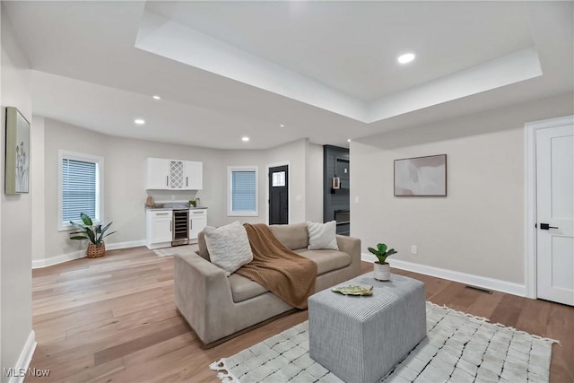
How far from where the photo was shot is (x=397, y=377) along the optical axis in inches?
65.0

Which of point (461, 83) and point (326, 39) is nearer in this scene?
point (326, 39)

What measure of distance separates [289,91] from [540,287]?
360 cm

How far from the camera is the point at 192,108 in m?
3.79

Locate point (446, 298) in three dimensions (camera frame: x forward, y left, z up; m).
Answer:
(2.92, -1.85, -1.24)

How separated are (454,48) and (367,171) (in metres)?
2.41

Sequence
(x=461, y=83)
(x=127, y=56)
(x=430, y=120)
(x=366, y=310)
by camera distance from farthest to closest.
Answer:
(x=430, y=120) → (x=461, y=83) → (x=127, y=56) → (x=366, y=310)

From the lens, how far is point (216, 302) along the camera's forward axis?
2.01 meters

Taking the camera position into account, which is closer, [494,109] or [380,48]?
[380,48]

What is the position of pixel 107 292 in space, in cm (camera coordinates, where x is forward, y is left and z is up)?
(310, 221, -125)

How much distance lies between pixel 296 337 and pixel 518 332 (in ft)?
6.30

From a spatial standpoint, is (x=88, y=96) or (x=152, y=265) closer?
(x=88, y=96)

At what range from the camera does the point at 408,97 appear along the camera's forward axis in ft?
10.8

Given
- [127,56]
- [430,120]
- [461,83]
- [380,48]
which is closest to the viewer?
[127,56]

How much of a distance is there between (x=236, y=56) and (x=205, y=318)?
2.31 metres

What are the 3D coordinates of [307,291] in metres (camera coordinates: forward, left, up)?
(2.64, -0.21, -1.05)

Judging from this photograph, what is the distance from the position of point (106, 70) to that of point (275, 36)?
149cm

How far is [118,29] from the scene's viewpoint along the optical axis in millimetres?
1656

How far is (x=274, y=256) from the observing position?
115 inches

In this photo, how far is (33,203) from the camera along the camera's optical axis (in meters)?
4.15

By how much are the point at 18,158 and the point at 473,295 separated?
439cm

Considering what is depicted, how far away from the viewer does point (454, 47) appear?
7.76 ft

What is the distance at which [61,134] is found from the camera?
14.7 feet
